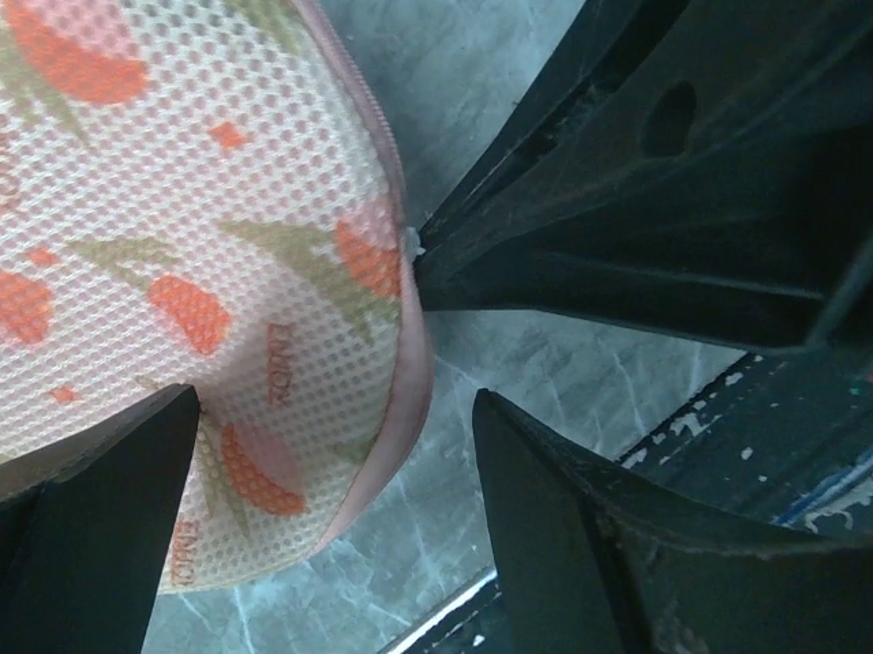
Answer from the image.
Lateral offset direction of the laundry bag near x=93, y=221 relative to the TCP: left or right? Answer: Looks like left.
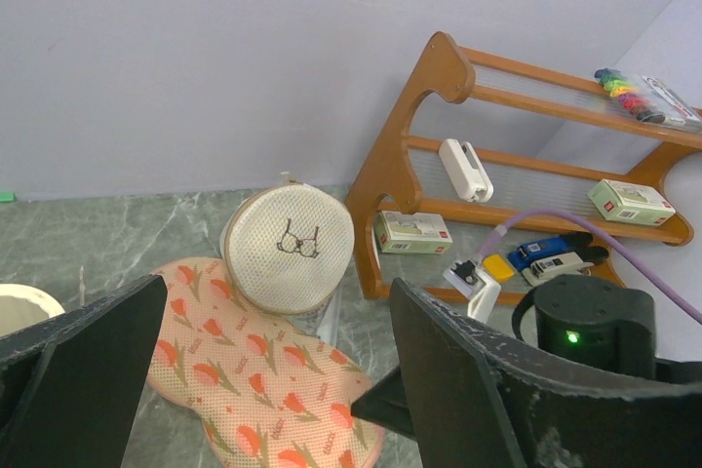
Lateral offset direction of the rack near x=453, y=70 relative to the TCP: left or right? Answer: Looks like right.
